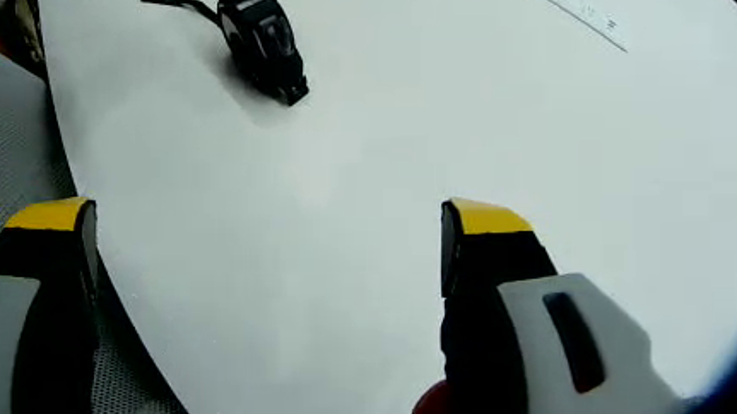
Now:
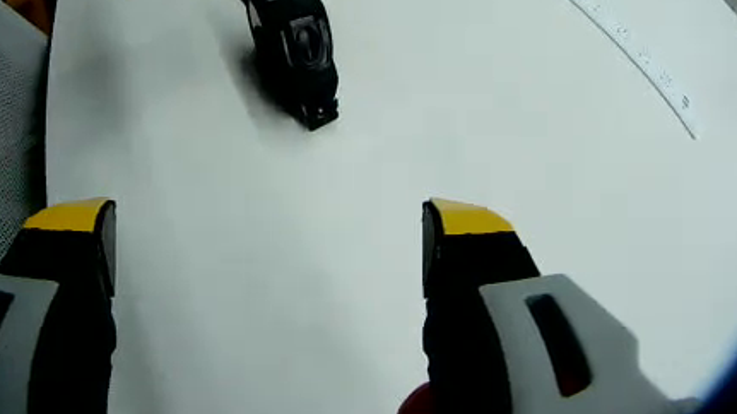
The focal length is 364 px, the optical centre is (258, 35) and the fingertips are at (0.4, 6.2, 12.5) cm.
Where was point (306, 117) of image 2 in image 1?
[284, 95]
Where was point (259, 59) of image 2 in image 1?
[236, 60]
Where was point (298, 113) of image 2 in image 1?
[277, 94]
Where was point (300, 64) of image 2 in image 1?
[272, 53]
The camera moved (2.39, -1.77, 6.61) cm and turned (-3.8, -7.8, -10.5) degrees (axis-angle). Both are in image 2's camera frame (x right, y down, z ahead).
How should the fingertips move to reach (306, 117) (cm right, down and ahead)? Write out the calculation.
Same point in image 1: (284, 95)
Lens distortion: small
Without the rotation = (284, 95) rotated by (3.8, 7.8, 10.5) degrees = (325, 80)
Shift in y = 80 - 117 = -37 px
Pixels from centre = 80 - 35 = 45 px
Depth = (focal length * move down - pixels from centre * move ahead) / shift = (364 * (-1.77) - 45 * 6.61) / (-37) = (-644.28 - 297.45) / (-37) = -941.73 / (-37) = 25.5 cm
Right of the camera ≈ 3.4 cm
Down from the camera ≈ 5.9 cm
From the fingertips = (right, down, depth) - fingertips = (3.4, 5.9, 25.5) - (0.4, 6.2, 12.5) = (3.0, -0.3, 13.0) cm
Would closing now pinch that exact spot? no
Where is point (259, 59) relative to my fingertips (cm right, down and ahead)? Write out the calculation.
Same point in image 1: (236, 60)
Lens distortion: small
Without the rotation = (236, 60) rotated by (3.8, 7.8, 10.5) degrees = (283, 36)
Shift in x = 283 - 259 = 24 px
Pixels from centre = 283 - 258 = 25 px
Depth = (focal length * move right - pixels from centre * move ahead) / shift = (364 * 2.39 - 25 * 6.61) / 24 = (869.96 - 165.25) / 24 = 704.71 / 24 = 29.4 cm
Right of the camera = (x - centre x) * depth / focal length = (259 - 258) * 29.4 / 364 = 0.1 cm
Down from the camera = (y - centre y) * depth / focal length = (59 - 35) * 29.4 / 364 = 1.9 cm
From the fingertips = (right, down, depth) - fingertips = (0.1, 1.9, 29.4) - (0.4, 6.2, 12.5) = (-0.3, -4.3, 16.9) cm
Would closing now pinch that exact spot? no
